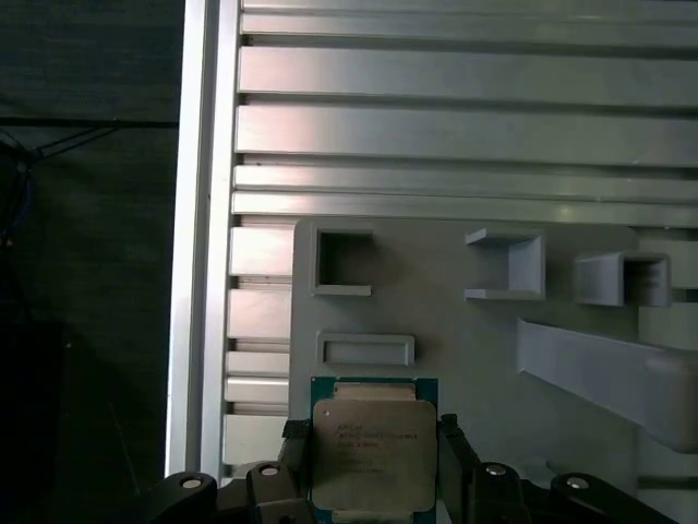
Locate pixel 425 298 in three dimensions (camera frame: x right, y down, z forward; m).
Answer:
(0.049, 0.020, 0.270)

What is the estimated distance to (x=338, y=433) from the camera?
14.9cm

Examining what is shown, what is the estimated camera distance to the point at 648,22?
0.928 ft

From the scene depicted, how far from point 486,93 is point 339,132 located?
0.100 meters

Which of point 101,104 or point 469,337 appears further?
point 101,104

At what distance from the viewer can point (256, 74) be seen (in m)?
0.283

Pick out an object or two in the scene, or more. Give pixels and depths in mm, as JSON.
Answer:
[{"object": "fixture plate", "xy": [458, 348], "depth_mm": 268}, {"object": "cpu", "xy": [375, 448], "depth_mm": 148}]

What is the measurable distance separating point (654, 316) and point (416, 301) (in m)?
0.155

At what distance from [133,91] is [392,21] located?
1.096 meters

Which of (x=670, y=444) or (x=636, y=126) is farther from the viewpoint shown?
(x=636, y=126)

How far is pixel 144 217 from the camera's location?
113.7cm

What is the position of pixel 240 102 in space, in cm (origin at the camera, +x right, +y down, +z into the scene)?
(-7.1, -10.9, 28.6)

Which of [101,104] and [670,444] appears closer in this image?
[670,444]

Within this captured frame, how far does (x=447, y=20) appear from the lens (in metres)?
0.284

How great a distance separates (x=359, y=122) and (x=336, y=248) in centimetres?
8.4

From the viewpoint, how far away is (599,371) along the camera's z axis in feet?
0.609

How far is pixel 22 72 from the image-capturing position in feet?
3.781

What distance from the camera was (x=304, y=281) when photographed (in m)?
0.271
